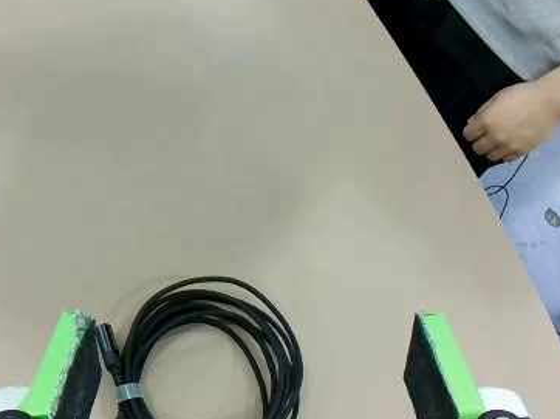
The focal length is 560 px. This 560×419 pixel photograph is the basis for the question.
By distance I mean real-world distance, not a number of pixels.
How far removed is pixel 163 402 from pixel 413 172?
33.2cm

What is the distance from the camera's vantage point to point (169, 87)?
19.98 inches

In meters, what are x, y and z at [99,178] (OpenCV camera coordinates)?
(-0.148, -0.025, 0.443)

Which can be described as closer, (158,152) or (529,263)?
(158,152)

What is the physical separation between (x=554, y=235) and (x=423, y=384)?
198.0 cm

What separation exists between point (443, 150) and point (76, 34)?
39.8 centimetres

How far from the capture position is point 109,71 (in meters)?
0.493

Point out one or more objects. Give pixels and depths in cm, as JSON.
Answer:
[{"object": "table", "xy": [93, 84], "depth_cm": 48.2}]

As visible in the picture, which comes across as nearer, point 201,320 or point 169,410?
point 169,410

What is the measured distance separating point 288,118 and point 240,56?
8.4 centimetres

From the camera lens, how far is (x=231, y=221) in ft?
1.526

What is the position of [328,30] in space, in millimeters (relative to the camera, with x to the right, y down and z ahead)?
(58, -204, 616)

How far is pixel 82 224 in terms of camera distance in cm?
42.0

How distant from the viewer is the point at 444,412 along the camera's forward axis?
0.353 ft

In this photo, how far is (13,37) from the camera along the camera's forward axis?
476mm

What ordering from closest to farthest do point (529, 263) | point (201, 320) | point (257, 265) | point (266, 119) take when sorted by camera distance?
point (201, 320)
point (257, 265)
point (266, 119)
point (529, 263)

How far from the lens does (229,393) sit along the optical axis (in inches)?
15.77

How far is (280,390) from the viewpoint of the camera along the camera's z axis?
39.1cm
